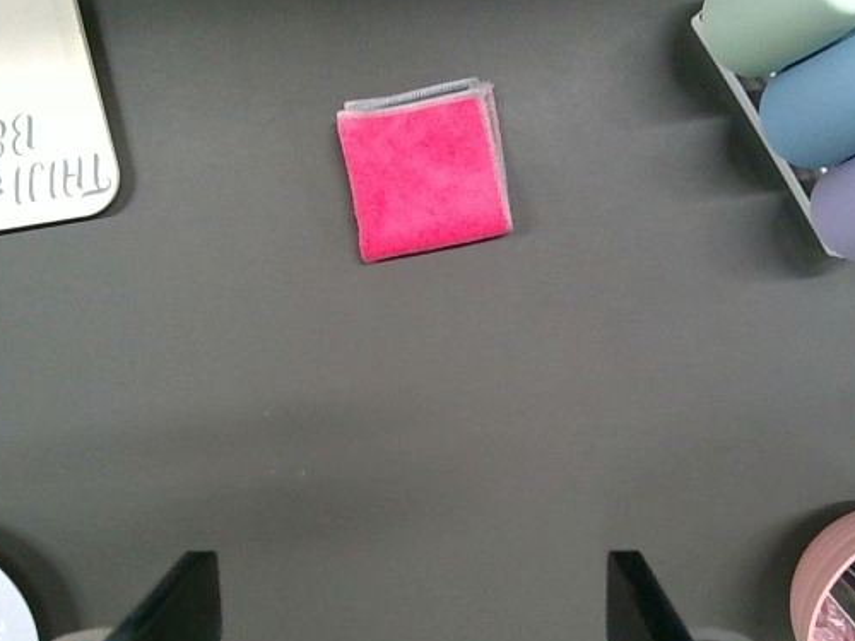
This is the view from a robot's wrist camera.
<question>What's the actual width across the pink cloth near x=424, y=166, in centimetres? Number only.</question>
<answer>11.9</answer>
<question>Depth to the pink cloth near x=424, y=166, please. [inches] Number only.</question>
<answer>19.8</answer>
